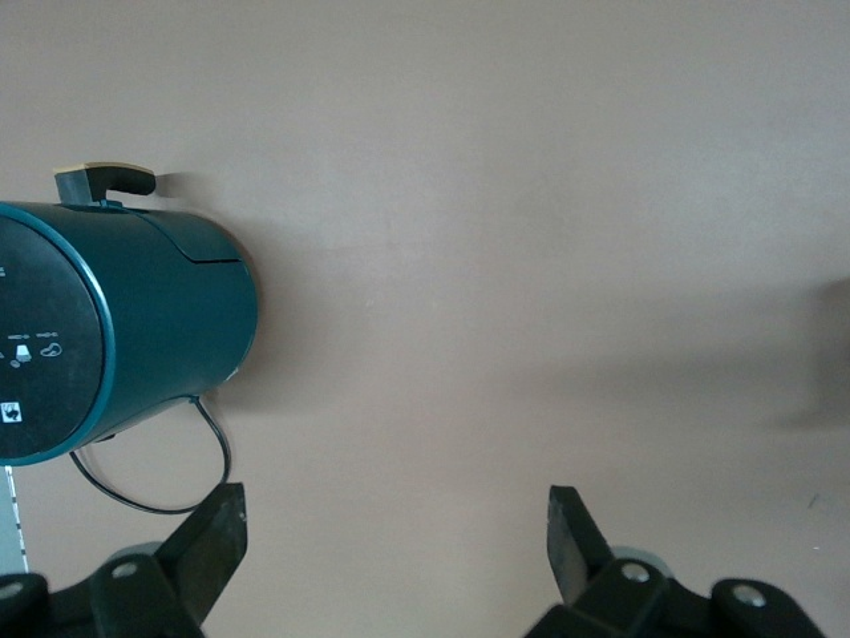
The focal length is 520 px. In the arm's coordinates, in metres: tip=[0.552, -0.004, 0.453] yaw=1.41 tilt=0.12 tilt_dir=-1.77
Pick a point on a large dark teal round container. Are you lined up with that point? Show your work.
Large dark teal round container: at (128, 305)
Where the gripper would land: (466, 345)
Gap right in the image ≈ -0.257 m
Gap up in the image ≈ 0.061 m
Image right, in the arm's axes = (cos(yaw), sin(yaw)) = (cos(1.41), sin(1.41)) = (0.160, 0.987)
Image up, in the arm's axes = (-sin(yaw), cos(yaw)) = (-0.987, 0.160)
Move = gap right × image right + gap up × image up = -0.257 × (0.160, 0.987) + 0.061 × (-0.987, 0.160) = (-0.101, -0.244) m
Target = tip + move = (0.552, -0.004) + (-0.101, -0.244) = (0.451, -0.248) m
Length of the move = √((-0.101)² + (-0.244)²) = 0.264 m
Lined up (within 0.02 m)? 0.264 ≥ 0.02, so no
